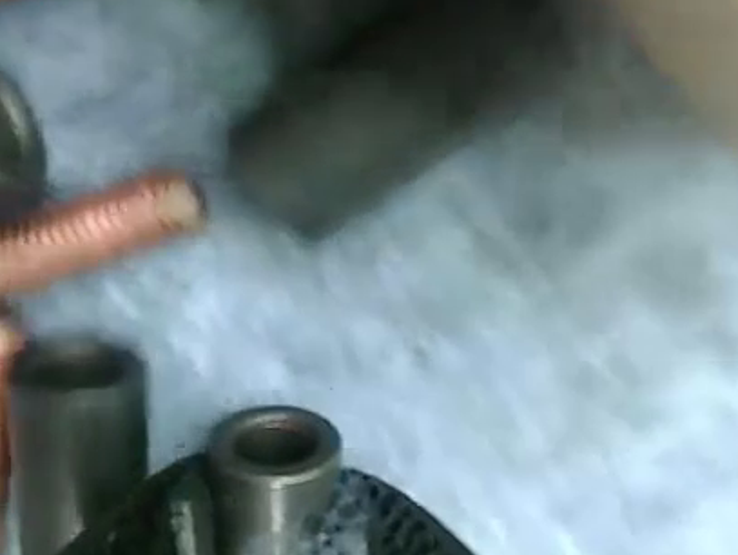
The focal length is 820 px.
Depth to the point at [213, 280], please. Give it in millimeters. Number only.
107
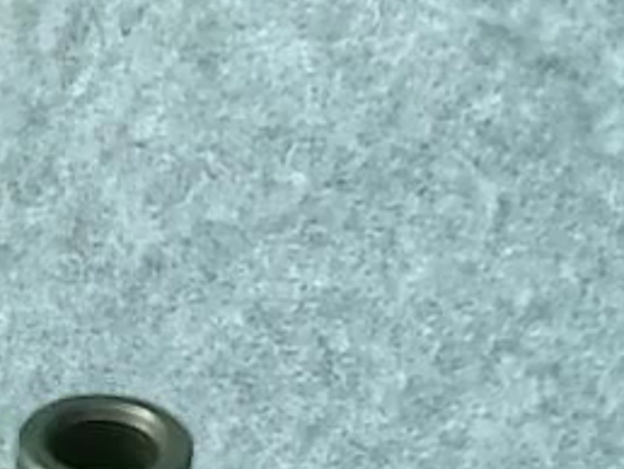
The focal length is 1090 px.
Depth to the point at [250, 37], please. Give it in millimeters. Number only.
187
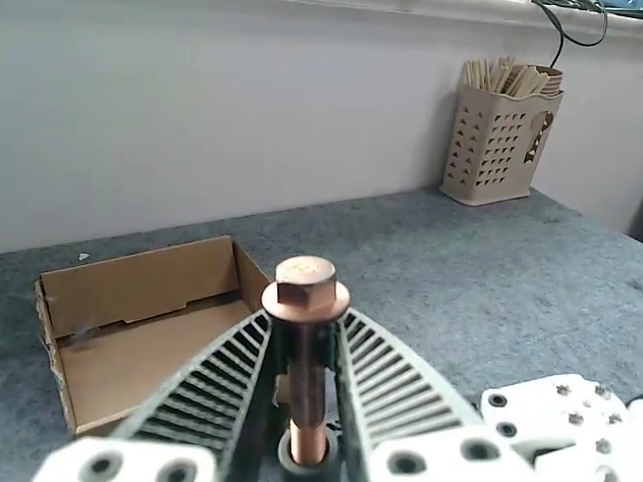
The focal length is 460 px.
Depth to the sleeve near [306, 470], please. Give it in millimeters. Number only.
144
